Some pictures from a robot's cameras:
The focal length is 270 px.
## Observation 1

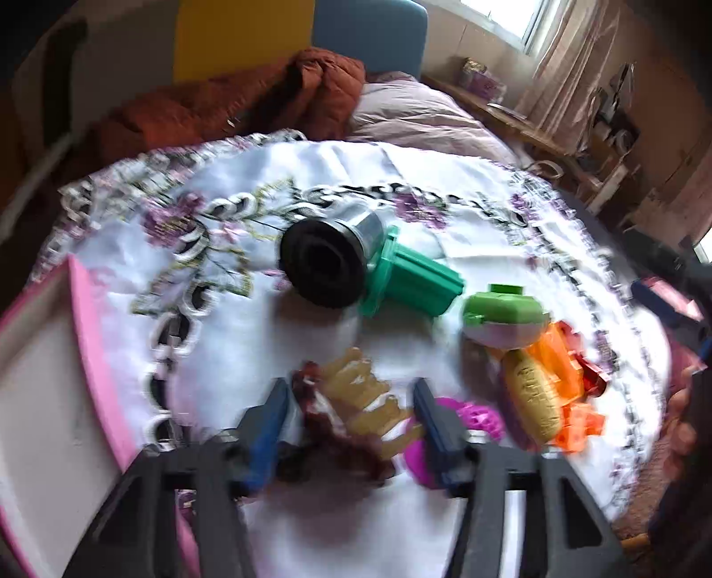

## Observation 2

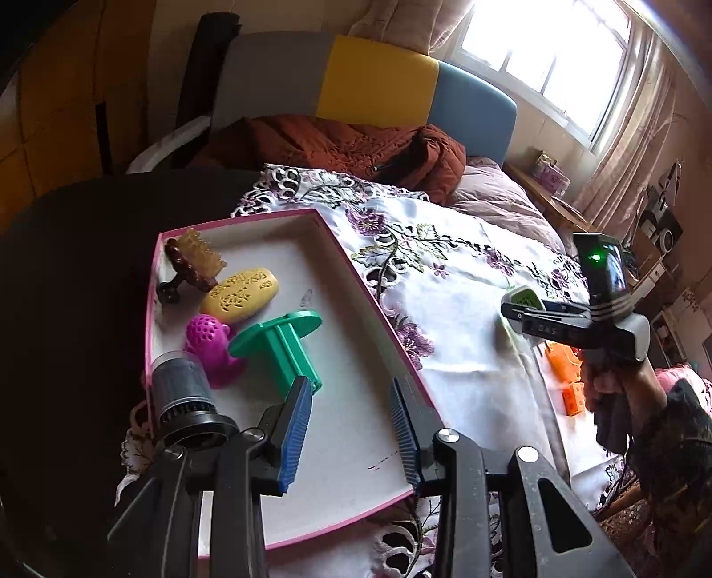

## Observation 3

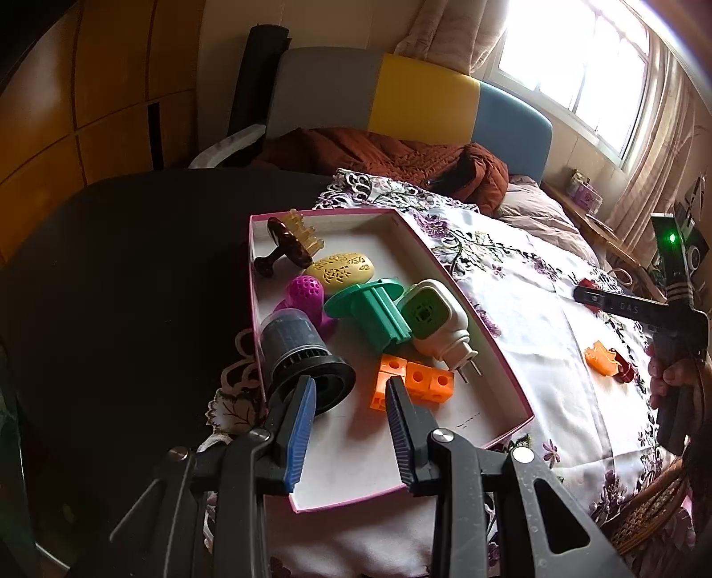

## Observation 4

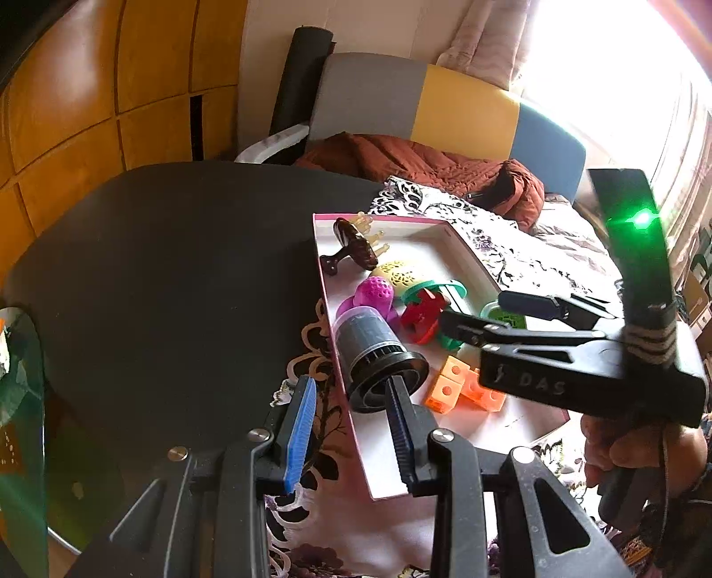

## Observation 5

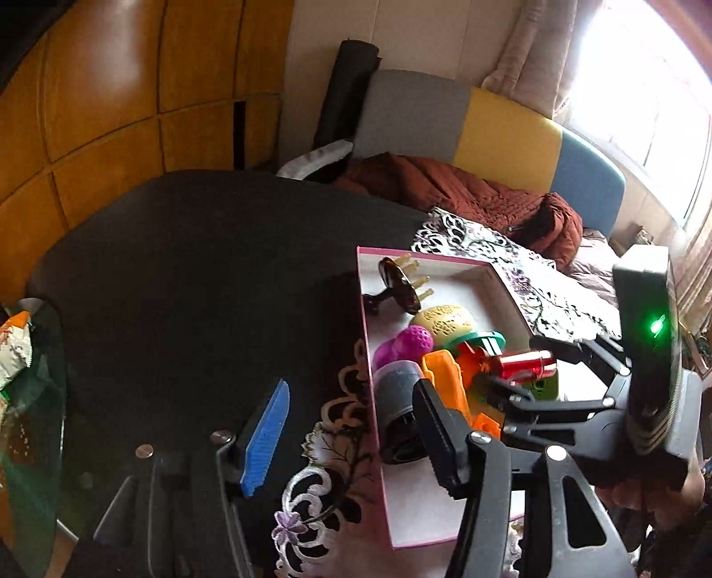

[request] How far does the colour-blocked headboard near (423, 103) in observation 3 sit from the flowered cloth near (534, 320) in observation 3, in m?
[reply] 0.870
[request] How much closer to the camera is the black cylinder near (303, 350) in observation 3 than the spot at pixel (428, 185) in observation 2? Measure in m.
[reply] 0.469
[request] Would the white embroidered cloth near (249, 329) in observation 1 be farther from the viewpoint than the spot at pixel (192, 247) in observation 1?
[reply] No.
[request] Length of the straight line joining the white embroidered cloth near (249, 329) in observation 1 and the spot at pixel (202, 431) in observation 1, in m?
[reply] 0.066
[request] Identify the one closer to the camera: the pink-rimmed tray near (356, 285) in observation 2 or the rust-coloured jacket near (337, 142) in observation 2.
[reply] pink-rimmed tray
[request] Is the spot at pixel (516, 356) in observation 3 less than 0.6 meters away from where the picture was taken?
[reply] Yes.
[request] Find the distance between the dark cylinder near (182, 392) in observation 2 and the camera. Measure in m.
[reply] 0.138
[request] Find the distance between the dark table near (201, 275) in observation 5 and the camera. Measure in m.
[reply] 0.298
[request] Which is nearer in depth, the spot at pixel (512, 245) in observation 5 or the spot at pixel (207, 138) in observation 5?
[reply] spot at pixel (512, 245) in observation 5
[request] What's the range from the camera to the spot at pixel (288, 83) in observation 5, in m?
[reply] 1.011
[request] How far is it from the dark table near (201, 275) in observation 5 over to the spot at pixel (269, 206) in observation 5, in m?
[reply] 0.197
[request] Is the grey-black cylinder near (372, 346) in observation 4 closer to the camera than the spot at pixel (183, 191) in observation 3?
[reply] Yes.
